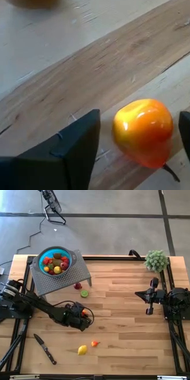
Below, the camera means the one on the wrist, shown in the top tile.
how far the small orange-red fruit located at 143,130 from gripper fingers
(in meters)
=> about 0.019 m
